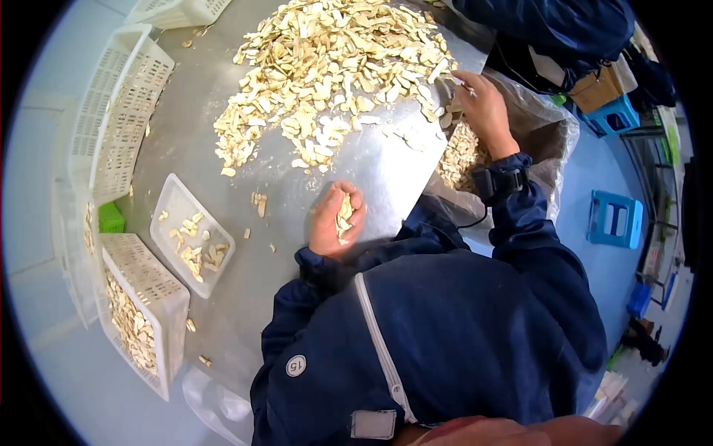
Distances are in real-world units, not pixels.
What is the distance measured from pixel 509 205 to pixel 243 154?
49.1cm

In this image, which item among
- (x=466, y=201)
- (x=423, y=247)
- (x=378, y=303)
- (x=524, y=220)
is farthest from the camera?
(x=466, y=201)

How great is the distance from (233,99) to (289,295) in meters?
0.41

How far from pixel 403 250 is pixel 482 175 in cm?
18.6

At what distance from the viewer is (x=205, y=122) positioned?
0.42 metres

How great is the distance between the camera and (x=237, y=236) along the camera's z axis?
0.45 m

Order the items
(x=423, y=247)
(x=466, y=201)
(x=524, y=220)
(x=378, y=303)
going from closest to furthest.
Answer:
(x=378, y=303) < (x=524, y=220) < (x=423, y=247) < (x=466, y=201)

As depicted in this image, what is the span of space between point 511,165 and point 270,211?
436 mm

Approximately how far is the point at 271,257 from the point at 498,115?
0.49 metres

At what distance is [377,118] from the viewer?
38.7 cm

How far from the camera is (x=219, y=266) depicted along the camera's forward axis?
0.45 m

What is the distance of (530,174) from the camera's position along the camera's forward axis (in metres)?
0.48

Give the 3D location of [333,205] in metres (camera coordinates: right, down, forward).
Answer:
(-0.025, -0.015, 0.347)

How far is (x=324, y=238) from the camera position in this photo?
366 millimetres

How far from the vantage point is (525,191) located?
0.28 m

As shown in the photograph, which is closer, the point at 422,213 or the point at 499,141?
the point at 499,141

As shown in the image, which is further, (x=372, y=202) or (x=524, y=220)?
(x=372, y=202)

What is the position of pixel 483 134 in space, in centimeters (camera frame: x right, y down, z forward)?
(21.3, -13.0, 30.5)

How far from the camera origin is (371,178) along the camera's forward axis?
0.41 meters

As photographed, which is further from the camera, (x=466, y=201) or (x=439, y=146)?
(x=466, y=201)

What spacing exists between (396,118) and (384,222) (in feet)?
0.64

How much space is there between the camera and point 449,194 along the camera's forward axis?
490 millimetres

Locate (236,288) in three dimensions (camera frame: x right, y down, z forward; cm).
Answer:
(-26.5, 17.1, 46.5)
